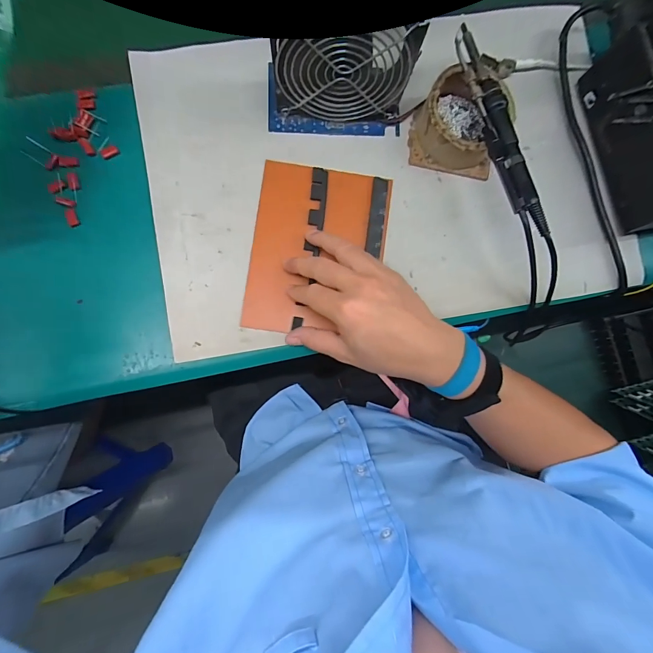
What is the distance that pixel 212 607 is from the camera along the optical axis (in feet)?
0.726

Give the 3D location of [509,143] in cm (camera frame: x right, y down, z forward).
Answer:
(16.5, -16.4, 31.3)

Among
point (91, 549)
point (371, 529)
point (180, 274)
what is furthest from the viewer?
point (91, 549)

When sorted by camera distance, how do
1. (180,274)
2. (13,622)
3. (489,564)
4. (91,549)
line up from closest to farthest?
(489,564)
(180,274)
(13,622)
(91,549)

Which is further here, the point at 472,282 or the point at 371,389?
the point at 371,389

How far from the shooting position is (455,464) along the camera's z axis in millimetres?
361

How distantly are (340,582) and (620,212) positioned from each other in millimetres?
434

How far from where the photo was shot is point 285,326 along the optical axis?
13.36 inches

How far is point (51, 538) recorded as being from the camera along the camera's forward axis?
1.872 ft

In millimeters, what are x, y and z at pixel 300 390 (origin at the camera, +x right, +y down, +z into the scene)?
(-40, 98, 532)

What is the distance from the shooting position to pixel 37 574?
0.507 m

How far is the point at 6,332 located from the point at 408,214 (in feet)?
1.341

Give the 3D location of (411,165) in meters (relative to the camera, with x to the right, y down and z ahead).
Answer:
(0.089, -0.169, 0.365)

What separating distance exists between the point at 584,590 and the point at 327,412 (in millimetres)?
295

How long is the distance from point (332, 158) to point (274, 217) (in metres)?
0.085

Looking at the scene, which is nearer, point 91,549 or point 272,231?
point 272,231

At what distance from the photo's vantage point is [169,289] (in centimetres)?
33.8

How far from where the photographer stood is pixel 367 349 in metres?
0.282

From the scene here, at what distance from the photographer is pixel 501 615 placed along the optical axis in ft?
0.636

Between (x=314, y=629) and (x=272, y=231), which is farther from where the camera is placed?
(x=272, y=231)

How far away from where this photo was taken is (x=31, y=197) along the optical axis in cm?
32.3

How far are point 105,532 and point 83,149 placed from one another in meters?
0.981

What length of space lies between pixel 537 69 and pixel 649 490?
16.57 inches
